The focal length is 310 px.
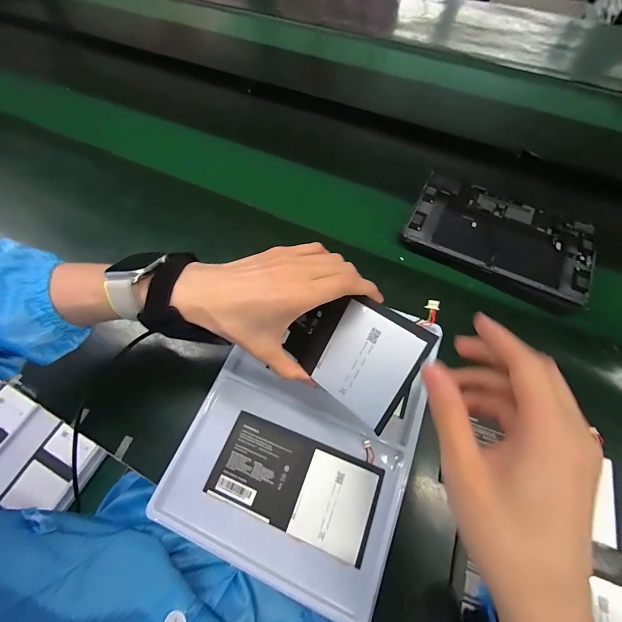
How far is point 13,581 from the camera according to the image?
22.6 centimetres

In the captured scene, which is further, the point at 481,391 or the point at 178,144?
the point at 178,144

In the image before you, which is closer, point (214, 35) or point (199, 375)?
point (199, 375)

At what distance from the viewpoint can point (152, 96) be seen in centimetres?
77.3

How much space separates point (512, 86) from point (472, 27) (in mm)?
416

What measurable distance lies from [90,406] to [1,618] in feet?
0.656

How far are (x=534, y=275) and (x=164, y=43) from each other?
109.8 cm

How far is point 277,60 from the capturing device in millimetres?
811

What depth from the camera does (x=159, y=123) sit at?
64.7cm

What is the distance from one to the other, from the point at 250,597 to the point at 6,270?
408 millimetres

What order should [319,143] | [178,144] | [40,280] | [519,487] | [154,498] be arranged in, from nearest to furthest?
1. [519,487]
2. [40,280]
3. [154,498]
4. [178,144]
5. [319,143]

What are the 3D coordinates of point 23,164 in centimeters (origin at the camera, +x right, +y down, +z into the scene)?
(-56.3, -28.8, 61.1)

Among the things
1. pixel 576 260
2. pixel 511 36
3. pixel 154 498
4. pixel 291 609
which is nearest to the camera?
pixel 154 498

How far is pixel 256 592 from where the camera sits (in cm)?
35.6

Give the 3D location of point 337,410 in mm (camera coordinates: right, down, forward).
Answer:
(31, 117, 365)

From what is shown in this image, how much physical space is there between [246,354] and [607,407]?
424 mm

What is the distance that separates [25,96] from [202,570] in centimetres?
99.7

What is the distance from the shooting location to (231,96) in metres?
0.730

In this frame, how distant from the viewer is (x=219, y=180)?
1.988 feet

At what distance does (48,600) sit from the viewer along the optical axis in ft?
0.769

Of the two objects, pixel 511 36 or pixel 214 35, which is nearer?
pixel 214 35

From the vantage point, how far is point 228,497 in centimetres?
32.8

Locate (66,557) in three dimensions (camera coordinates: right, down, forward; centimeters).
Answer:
(-19.8, 20.0, 25.3)
